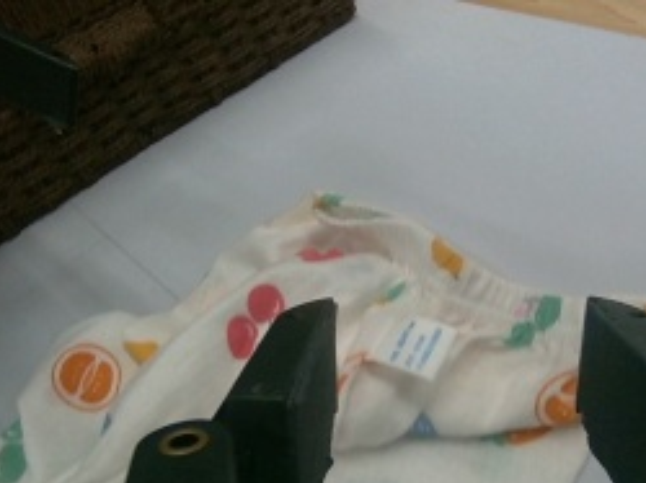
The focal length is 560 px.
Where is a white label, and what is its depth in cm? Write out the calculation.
Location: (414, 349)
Opposite edges: (387, 334), (446, 355)
Span in pixels = √((446 − 387)² + (355 − 334)²) = 63 px
Physical span ≈ 2.2 cm
Depth = focal length × physical span / span in pixels = 560 × 2.2 / 63 = 19.6 cm
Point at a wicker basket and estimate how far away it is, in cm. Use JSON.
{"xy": [166, 55], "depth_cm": 34.4}
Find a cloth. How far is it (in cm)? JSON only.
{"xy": [458, 445], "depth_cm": 20.1}
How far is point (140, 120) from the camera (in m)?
0.351
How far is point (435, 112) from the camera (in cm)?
33.1
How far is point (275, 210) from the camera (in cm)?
30.1
